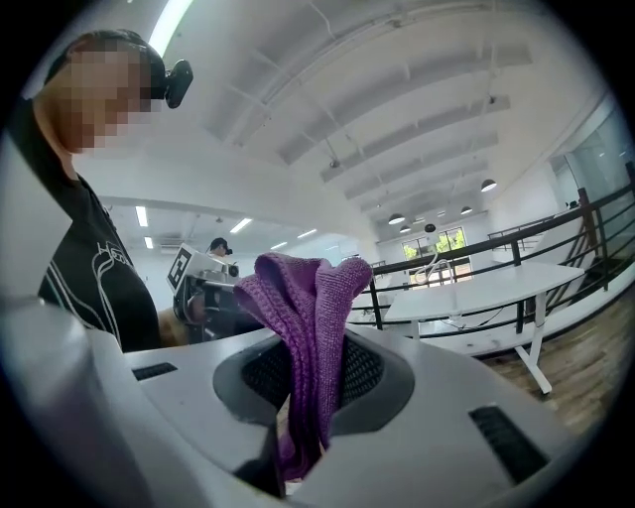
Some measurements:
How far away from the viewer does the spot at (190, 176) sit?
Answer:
Roughly 1.63m.
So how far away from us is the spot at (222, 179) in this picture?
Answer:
Roughly 2.03m.
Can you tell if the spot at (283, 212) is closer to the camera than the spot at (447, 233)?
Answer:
Yep.
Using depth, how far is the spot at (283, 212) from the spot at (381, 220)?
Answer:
Roughly 6.32m.
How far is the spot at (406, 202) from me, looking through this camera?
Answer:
Roughly 5.97m.
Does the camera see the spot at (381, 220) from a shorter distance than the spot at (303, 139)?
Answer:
Nope.
